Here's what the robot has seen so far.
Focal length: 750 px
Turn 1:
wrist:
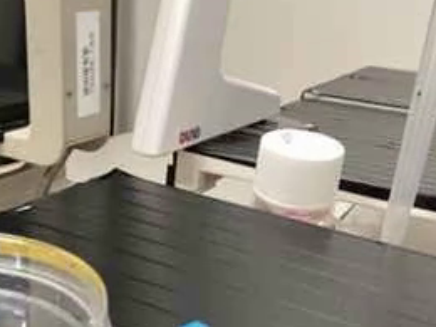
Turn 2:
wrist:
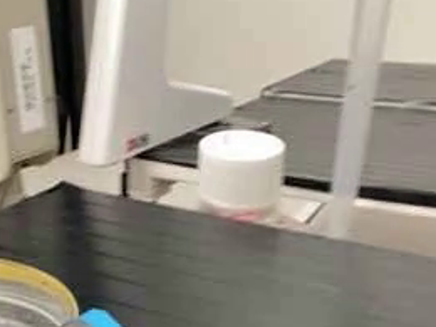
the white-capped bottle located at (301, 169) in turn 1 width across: 4 cm
